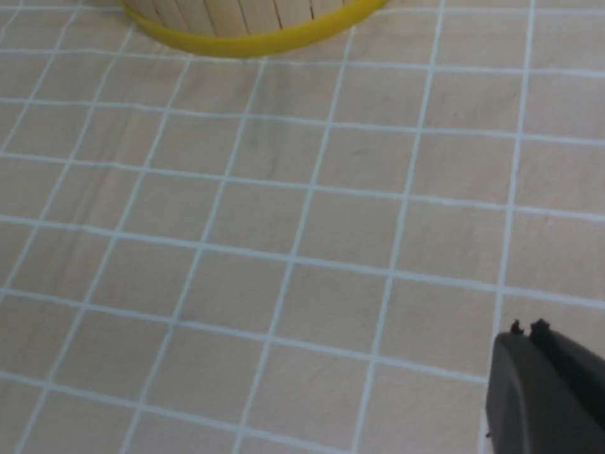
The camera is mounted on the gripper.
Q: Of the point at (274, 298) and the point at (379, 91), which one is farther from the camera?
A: The point at (379, 91).
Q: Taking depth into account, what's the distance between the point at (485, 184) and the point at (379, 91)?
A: Approximately 8.5 cm.
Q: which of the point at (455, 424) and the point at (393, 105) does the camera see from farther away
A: The point at (393, 105).
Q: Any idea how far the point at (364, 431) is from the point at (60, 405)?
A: Approximately 14.8 cm.
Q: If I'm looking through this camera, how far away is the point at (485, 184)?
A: Approximately 28.7 cm.
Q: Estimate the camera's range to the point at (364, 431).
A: Approximately 24.4 cm.
